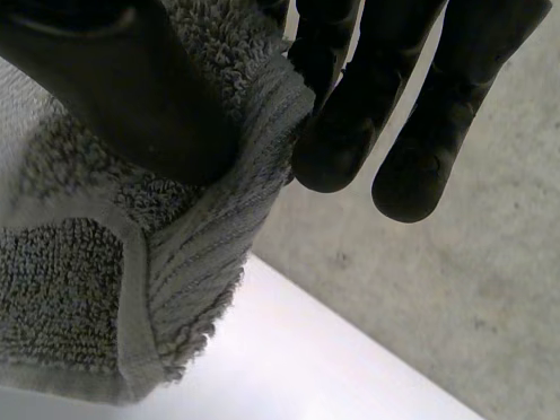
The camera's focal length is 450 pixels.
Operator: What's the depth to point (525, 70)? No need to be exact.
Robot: Roughly 56 centimetres
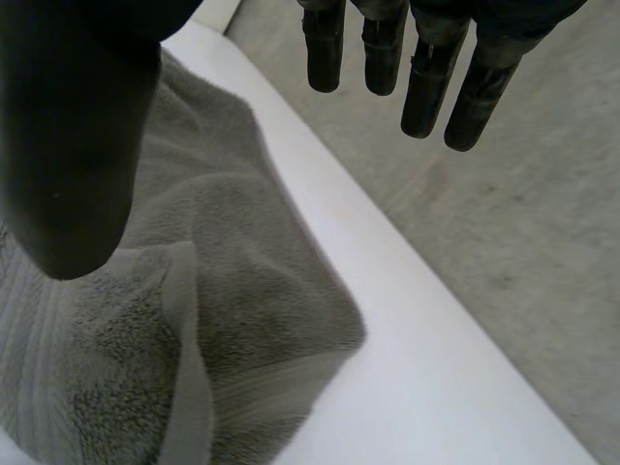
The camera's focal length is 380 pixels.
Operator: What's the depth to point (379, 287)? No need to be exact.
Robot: Roughly 47 centimetres
